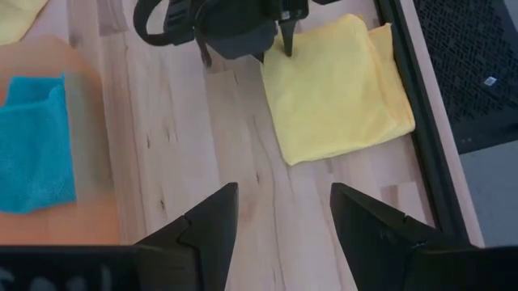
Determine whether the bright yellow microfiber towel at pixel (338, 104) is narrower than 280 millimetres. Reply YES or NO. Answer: YES.
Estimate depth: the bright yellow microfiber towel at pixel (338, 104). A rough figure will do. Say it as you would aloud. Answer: Two hundred ninety-seven millimetres.
